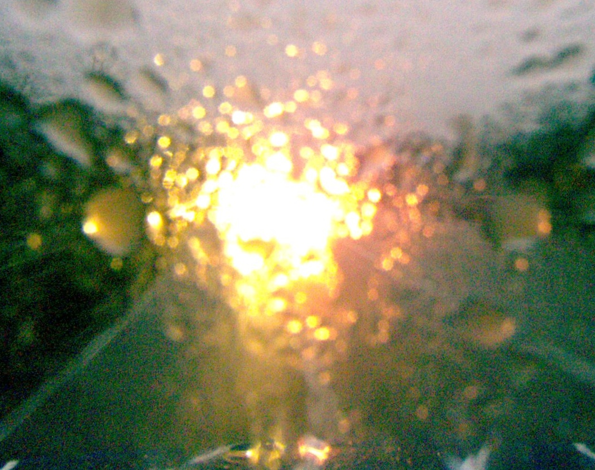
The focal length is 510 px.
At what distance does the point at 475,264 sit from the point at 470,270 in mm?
723

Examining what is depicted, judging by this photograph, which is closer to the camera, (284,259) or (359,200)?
(284,259)

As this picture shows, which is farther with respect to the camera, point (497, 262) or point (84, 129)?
point (84, 129)

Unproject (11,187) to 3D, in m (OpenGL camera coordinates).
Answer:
(-9.89, 1.71, -18.17)

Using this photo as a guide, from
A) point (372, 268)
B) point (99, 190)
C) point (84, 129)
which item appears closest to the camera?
point (372, 268)

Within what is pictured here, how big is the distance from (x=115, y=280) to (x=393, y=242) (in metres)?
8.16

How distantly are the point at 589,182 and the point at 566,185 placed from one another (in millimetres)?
1979

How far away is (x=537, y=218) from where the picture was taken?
18.7 metres

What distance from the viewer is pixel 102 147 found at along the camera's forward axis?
39749 mm

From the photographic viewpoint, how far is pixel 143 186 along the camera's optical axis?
4342 centimetres

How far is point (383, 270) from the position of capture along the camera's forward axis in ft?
31.8

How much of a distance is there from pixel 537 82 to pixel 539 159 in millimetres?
34561

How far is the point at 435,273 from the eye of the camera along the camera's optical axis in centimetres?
941

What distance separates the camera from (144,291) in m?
8.26

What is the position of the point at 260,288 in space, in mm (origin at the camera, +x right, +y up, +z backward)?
(-546, -808, -8162)

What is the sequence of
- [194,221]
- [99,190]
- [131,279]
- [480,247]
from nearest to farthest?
[131,279]
[480,247]
[194,221]
[99,190]

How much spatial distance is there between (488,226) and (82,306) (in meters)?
18.0

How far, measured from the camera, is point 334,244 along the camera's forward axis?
13435 millimetres

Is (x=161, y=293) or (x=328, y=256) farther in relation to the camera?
(x=328, y=256)

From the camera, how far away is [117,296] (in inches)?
298

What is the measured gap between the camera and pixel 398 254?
12.0 meters

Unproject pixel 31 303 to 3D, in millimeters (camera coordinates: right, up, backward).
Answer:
(-3309, -827, -6674)

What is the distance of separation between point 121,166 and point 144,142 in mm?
10968
